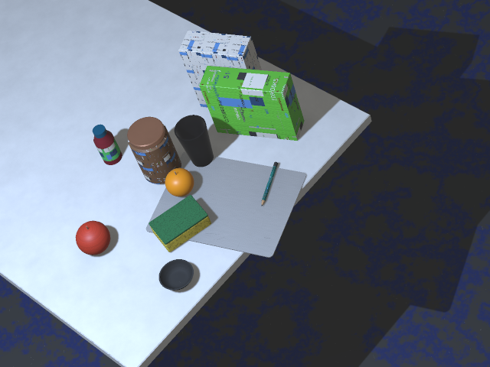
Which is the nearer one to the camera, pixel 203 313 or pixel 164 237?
pixel 164 237

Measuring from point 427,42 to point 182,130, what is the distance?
1241mm

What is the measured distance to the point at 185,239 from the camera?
2669 millimetres

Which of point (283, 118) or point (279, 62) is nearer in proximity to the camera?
point (283, 118)

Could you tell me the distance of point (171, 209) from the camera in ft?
8.82

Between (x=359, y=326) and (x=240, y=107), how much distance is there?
2.582 ft

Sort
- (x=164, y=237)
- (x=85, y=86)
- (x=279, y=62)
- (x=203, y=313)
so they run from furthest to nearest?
(x=279, y=62) → (x=203, y=313) → (x=85, y=86) → (x=164, y=237)

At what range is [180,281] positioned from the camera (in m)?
2.62

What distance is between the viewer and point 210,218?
2.70 m

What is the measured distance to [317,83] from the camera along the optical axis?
3.74 metres

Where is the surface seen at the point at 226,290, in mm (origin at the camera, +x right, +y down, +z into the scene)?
(-51, 291, 3372)

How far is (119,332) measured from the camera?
8.465 ft

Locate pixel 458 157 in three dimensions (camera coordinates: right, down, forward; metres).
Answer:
(0.596, -0.074, 3.461)

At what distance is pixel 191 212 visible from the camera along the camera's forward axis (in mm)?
2672

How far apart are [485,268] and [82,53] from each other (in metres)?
1.18

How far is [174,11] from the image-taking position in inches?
159.67

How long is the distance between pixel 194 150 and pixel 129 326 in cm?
41.9

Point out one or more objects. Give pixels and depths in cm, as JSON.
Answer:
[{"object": "bowl", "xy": [176, 274], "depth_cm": 262.8}, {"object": "jar", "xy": [153, 149], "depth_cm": 268.4}]
